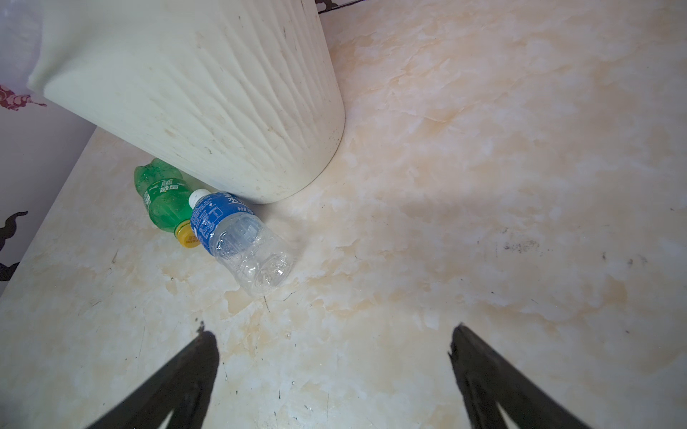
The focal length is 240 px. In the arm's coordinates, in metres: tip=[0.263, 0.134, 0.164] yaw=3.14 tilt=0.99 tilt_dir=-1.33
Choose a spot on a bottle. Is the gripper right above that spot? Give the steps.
Bottle: pixel (163, 188)
Spot straight below the gripper: (388, 338)
Error right in the picture ≈ -0.265 m
Error up in the picture ≈ 0.169 m
Picture right, in the arm's axes = (cos(yaw), sin(yaw)) = (cos(3.14), sin(3.14)) = (-1.000, 0.002)
Picture up, in the arm's axes = (-sin(yaw), cos(yaw)) = (-0.002, -1.000)
Move = error right * picture right + error up * picture up = -0.265 * (-1.000, 0.002) + 0.169 * (-0.002, -1.000) = (0.265, -0.170) m
Goal = tip + move = (0.263, 0.134) + (0.265, -0.170) = (0.528, -0.036) m
Length of the move = sqrt(0.265^2 + (-0.170)^2) = 0.315 m
Lined up (within 0.02 m)? 0.315 >= 0.02, so no
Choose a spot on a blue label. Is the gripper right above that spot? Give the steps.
Blue label: pixel (220, 204)
Spot straight below the gripper: (388, 338)
Error right in the picture ≈ -0.163 m
Error up in the picture ≈ 0.128 m
Picture right, in the arm's axes = (cos(yaw), sin(yaw)) = (cos(3.14), sin(3.14)) = (-1.000, 0.002)
Picture up, in the arm's axes = (-sin(yaw), cos(yaw)) = (-0.002, -1.000)
Move = error right * picture right + error up * picture up = -0.163 * (-1.000, 0.002) + 0.128 * (-0.002, -1.000) = (0.163, -0.128) m
Goal = tip + move = (0.263, 0.134) + (0.163, -0.128) = (0.426, 0.006) m
Length of the move = sqrt(0.163^2 + (-0.128)^2) = 0.207 m
Lined up (within 0.02 m)? 0.207 >= 0.02, so no
